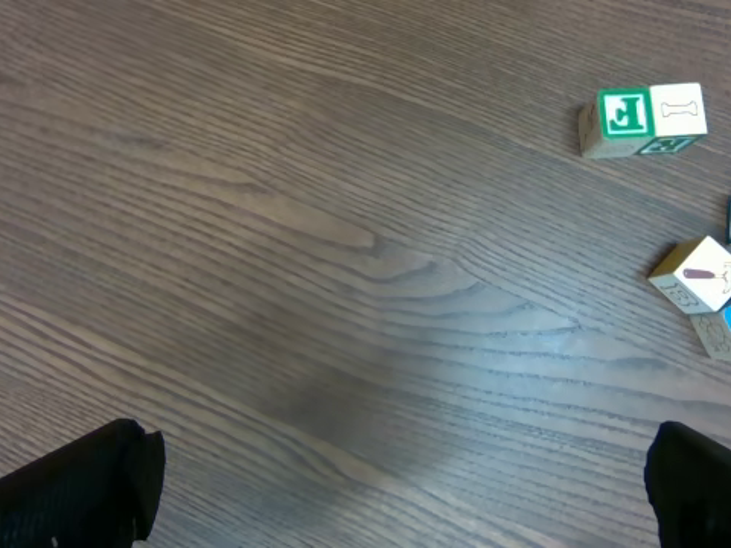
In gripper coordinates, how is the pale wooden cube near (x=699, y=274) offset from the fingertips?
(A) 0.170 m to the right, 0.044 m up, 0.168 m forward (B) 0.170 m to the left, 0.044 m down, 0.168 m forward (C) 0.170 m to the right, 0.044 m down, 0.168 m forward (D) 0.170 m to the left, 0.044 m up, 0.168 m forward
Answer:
C
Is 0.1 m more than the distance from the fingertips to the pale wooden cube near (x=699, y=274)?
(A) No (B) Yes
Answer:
A
